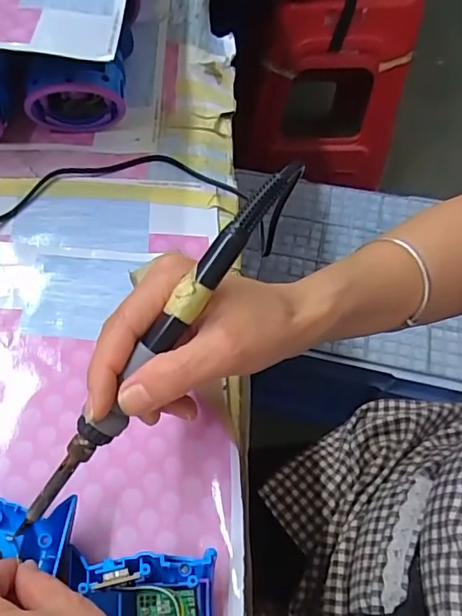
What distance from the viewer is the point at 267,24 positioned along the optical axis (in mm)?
1055

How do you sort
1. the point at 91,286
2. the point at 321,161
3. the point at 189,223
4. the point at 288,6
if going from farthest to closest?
the point at 321,161 → the point at 288,6 → the point at 189,223 → the point at 91,286

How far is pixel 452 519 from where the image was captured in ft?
1.091

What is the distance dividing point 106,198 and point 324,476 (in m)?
0.315

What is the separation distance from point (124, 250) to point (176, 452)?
16.3 centimetres

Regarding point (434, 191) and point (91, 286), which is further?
point (434, 191)

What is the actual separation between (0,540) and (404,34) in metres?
1.216

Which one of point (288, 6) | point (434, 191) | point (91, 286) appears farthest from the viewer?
point (434, 191)

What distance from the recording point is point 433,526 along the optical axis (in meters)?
0.349

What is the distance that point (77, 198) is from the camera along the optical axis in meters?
0.403

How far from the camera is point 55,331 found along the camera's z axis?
0.342 meters

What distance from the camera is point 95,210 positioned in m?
0.400

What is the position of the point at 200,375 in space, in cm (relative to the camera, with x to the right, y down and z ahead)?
(-1.5, 3.1, 22.1)

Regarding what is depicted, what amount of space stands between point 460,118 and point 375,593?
168.9cm

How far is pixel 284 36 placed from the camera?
109.2 cm

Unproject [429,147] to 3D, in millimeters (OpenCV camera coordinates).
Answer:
(571, -464, 1667)

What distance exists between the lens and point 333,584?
0.414m

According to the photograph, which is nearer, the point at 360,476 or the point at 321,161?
the point at 360,476

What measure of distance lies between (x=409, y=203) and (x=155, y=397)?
38.76 inches

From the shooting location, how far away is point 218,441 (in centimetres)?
30.8

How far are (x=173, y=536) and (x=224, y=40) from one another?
0.479m

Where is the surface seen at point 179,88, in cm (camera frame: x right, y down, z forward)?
(-5.2, -19.7, 48.3)
